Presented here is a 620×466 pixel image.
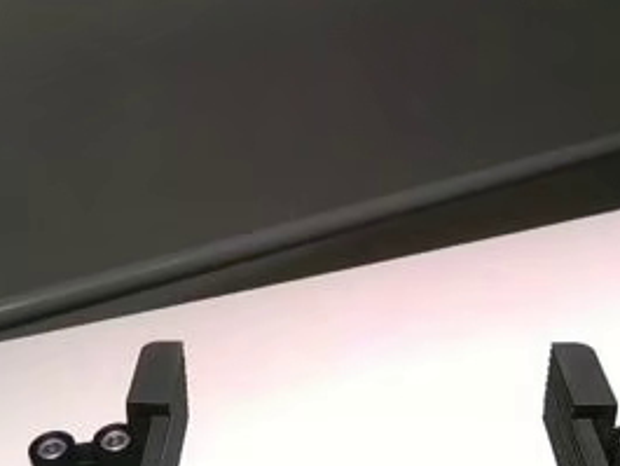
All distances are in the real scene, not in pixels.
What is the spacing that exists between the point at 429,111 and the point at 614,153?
220mm

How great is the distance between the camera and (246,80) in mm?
949

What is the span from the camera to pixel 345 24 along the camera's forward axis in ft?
3.239

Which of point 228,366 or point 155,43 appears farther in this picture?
point 155,43

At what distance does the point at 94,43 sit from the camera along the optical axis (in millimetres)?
845

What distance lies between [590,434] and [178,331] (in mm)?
318

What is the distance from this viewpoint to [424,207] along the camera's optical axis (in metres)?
0.910

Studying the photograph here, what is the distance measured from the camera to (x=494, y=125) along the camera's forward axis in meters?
1.174

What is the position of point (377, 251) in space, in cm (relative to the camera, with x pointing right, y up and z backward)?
(8.0, -2.0, -109.5)

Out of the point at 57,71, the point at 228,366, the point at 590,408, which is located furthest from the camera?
the point at 57,71

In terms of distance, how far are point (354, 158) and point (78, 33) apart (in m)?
0.366

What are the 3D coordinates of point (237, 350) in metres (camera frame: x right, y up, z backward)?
(-0.033, -0.053, -0.434)

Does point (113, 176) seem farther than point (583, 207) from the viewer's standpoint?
No

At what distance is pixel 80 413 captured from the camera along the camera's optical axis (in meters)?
0.392

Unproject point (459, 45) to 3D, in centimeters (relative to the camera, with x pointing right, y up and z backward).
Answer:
(18.1, 22.7, -108.9)

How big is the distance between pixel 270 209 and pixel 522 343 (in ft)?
2.018

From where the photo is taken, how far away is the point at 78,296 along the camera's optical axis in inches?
28.81

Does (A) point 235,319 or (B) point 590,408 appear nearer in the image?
(B) point 590,408

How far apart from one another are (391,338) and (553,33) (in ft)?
2.737

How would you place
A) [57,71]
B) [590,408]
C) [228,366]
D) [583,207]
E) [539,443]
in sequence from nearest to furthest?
[590,408] < [539,443] < [228,366] < [57,71] < [583,207]

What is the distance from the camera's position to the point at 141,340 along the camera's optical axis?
442 mm

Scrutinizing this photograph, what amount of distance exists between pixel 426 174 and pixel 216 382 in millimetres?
767

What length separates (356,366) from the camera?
1.386 ft
